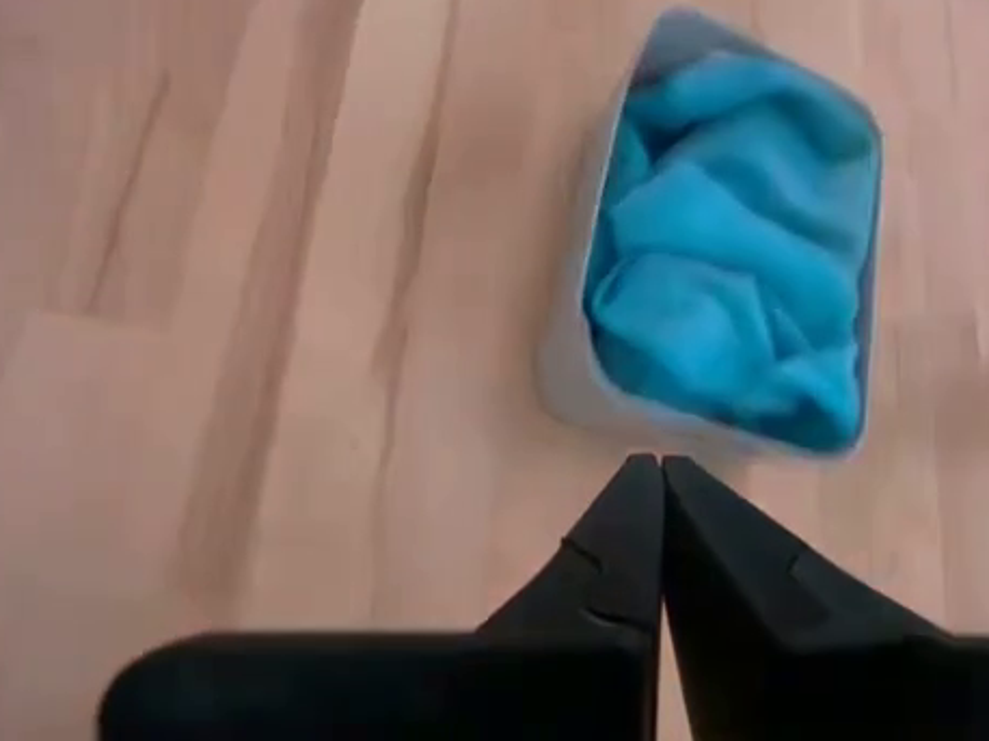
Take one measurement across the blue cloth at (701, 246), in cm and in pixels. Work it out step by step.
True size ≈ 12.9 cm
Edges: (594, 239), (865, 259)
Size in pixels = √((865 - 594)² + (259 - 239)²) = 272 px
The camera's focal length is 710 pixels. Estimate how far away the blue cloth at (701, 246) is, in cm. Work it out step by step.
Distance = focal length × true size / size in pixels = 710 × 12.9 / 272 = 33.7 cm
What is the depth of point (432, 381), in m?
0.318
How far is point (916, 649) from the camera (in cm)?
3.7
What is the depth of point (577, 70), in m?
0.388
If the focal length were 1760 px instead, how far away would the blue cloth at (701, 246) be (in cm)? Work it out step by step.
Distance = focal length × true size / size in pixels = 1760 × 12.9 / 272 = 83.5 cm
